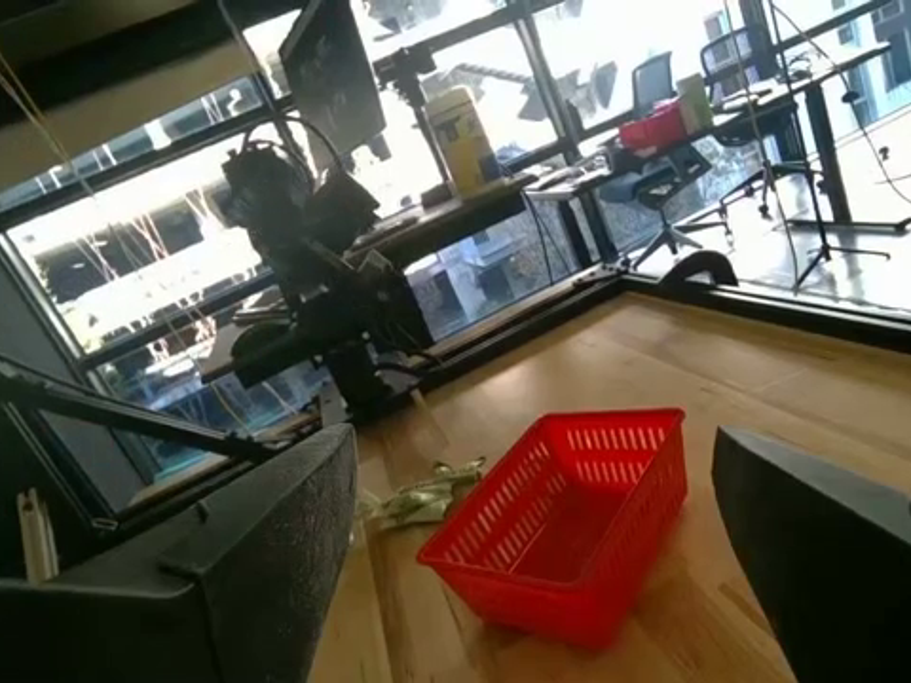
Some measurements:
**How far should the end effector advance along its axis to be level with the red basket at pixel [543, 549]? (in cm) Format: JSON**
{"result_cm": 22.7}

